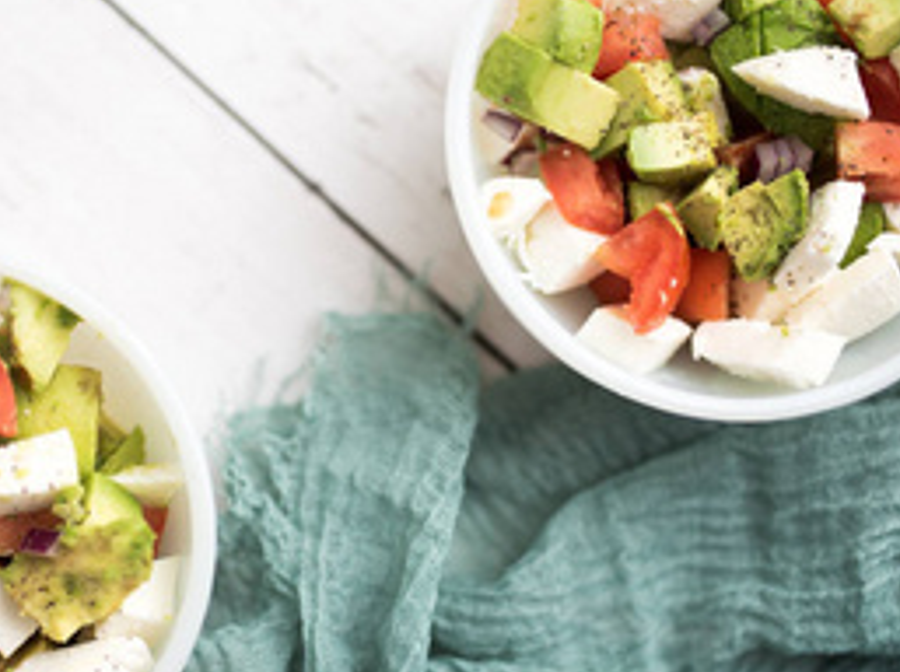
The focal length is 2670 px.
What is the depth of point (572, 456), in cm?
73.8
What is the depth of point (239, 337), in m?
0.734
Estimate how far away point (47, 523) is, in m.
0.664
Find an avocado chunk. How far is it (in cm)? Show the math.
Pixel: (85, 565)
Edges: (36, 621), (138, 502)
Size in the image = √((138 − 36)² + (621 − 502)²) = 157 px
Real size ≈ 3.9 cm
Depth = focal length × real size ÷ size in the image = 2670 × 3.9 ÷ 157 = 66.3 cm
